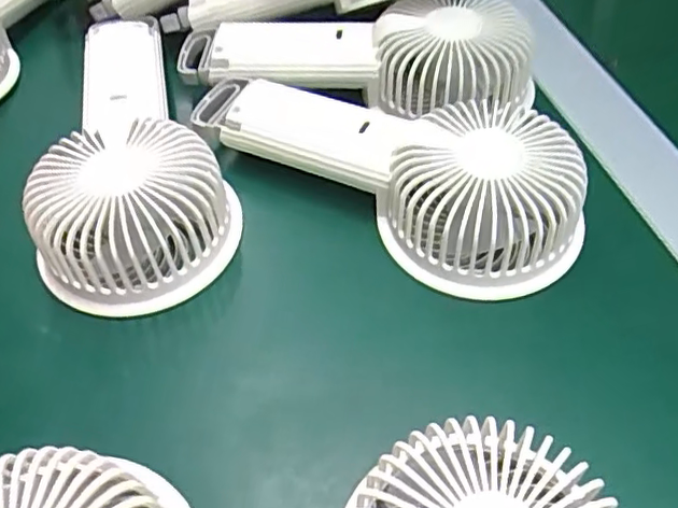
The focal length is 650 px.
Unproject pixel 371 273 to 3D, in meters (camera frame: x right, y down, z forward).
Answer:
(0.014, 0.008, 0.278)

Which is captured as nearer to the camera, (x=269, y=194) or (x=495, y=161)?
(x=495, y=161)

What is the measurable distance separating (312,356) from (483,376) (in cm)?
6.8

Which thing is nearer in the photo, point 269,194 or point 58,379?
point 58,379

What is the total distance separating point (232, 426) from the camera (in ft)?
0.82

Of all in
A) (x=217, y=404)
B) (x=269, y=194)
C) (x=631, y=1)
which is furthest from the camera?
(x=631, y=1)

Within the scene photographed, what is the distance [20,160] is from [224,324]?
150 mm

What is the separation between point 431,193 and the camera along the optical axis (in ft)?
0.86

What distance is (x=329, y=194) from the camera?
0.973 feet

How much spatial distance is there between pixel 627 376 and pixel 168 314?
0.19 metres

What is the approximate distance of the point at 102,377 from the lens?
0.26 meters

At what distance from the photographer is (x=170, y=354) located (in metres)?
0.26

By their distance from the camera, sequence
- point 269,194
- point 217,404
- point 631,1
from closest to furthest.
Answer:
point 217,404 < point 269,194 < point 631,1

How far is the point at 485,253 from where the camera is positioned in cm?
26.5

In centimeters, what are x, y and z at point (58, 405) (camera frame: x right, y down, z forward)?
(-10.7, 5.8, 24.9)

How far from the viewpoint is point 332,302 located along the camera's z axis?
0.27 m

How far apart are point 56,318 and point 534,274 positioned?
0.20 metres

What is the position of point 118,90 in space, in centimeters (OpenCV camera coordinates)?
(-9.9, -7.4, 29.5)

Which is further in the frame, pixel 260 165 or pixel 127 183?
pixel 260 165

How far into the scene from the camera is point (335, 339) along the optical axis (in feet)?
0.87

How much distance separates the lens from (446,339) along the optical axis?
0.26 m

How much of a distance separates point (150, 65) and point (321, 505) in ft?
0.70

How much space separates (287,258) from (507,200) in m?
0.10
